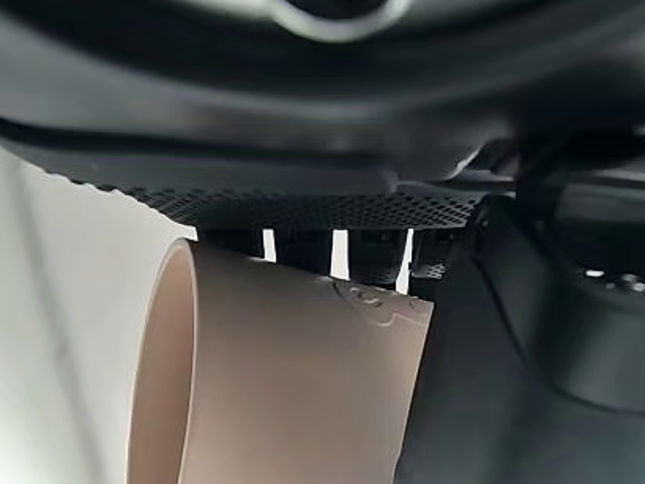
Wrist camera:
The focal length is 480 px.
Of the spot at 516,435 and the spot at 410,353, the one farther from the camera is the spot at 410,353.
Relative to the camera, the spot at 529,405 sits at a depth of 0.054 m.
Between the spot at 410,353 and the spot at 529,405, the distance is 0.052 m.
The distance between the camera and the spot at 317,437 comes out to 0.091 m.
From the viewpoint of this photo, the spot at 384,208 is 0.096 m away.
